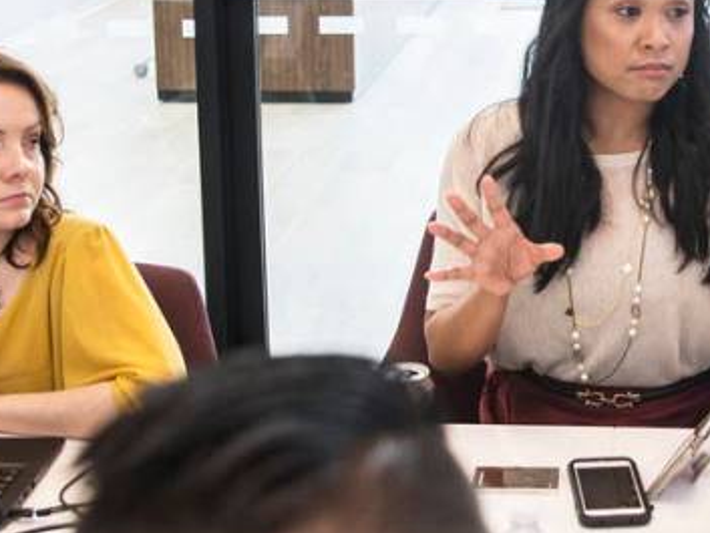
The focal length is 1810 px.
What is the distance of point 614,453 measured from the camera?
229 centimetres

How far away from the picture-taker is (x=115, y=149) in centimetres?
426

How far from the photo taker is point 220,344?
13.5 ft

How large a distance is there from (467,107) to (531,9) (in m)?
0.30

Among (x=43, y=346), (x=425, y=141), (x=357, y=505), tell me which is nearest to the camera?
(x=357, y=505)

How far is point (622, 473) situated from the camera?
7.12 ft

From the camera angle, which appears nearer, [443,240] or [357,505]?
[357,505]

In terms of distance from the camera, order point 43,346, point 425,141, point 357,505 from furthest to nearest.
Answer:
1. point 425,141
2. point 43,346
3. point 357,505

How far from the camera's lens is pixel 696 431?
2176mm

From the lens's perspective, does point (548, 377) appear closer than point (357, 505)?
No

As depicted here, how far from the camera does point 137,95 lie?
418 cm

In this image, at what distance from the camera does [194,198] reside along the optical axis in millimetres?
4173

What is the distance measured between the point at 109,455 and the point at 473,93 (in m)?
3.42

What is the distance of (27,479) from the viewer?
7.35 ft

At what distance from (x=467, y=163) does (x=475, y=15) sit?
120cm

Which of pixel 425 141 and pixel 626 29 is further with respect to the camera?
pixel 425 141

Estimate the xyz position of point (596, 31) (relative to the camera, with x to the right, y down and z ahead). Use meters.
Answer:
(0.37, -0.36, 2.72)

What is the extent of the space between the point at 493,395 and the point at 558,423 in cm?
11

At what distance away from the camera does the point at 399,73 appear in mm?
4061

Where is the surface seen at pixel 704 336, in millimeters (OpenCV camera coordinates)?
(531, 107, 2710)

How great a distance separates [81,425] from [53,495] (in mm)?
206

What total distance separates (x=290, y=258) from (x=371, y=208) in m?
0.22

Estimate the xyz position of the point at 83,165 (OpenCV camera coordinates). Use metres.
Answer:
(-0.63, -0.23, 4.33)
